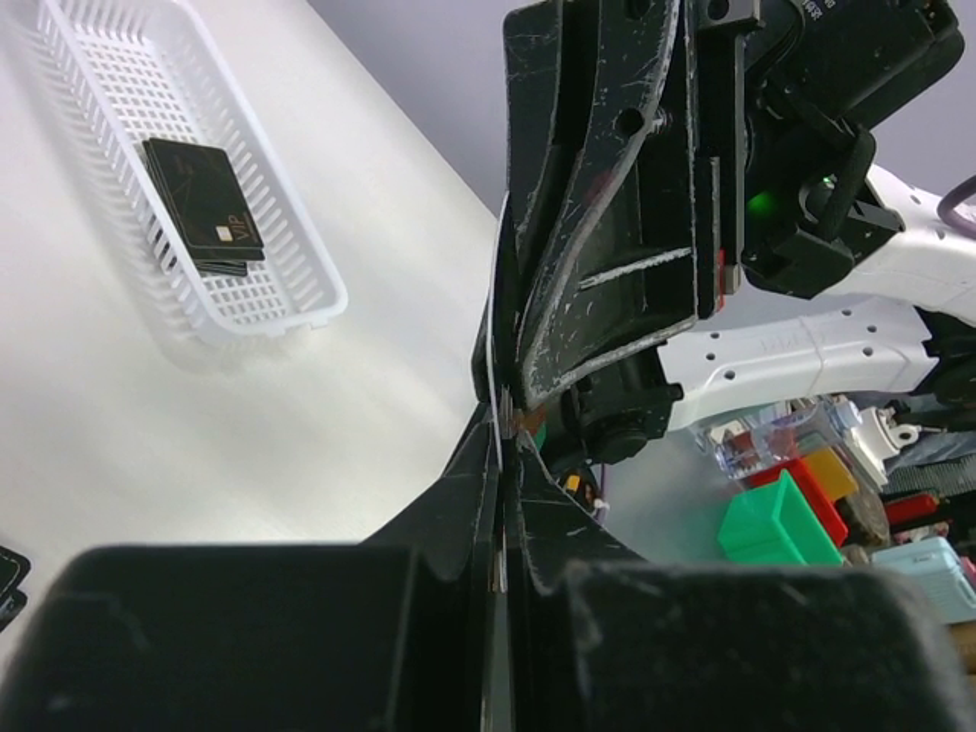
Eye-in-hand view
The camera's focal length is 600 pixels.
[request] With the camera held level facing north, which way from centre lies the white tray near [144, 69], west or east?
[reply] west
[request] If the gripper is at the image centre, which way, left or right, must it move in the image to reach the thin credit card near [194, 179]?
[reply] left
